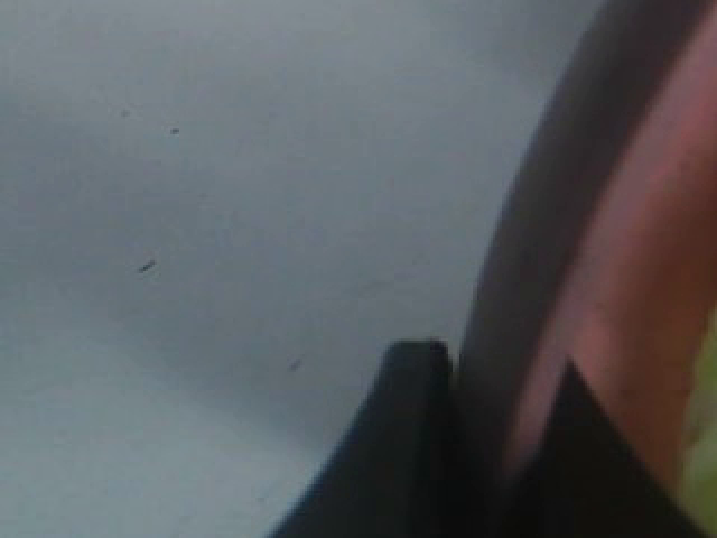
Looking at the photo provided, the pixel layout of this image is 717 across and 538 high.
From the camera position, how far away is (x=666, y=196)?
0.352 feet

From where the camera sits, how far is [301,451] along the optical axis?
335 millimetres

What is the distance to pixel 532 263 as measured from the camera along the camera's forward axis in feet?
0.288

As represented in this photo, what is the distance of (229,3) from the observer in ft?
0.847

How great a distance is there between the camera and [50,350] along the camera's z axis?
291mm

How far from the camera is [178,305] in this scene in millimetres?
296

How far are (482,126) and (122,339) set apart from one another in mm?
108

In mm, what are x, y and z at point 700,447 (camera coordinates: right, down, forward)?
(34, 18, 111)

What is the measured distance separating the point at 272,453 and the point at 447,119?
0.110 metres

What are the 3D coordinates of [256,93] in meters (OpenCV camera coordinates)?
(-0.025, -0.043, 0.272)

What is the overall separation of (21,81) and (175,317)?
7.5 centimetres

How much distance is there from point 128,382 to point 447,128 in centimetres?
10.5

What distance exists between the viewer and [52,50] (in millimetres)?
252

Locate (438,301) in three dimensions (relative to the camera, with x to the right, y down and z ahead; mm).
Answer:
(23, 9, 323)

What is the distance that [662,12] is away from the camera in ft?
0.259

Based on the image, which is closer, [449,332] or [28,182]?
[28,182]

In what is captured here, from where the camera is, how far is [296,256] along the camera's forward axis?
300 millimetres

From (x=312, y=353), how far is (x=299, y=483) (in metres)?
0.045

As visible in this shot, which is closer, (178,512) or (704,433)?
(704,433)

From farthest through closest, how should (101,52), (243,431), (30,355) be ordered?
(243,431), (30,355), (101,52)

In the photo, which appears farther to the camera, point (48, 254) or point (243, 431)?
point (243, 431)

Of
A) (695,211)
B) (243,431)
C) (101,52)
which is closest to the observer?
(695,211)

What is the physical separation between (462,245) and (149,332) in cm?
8.7
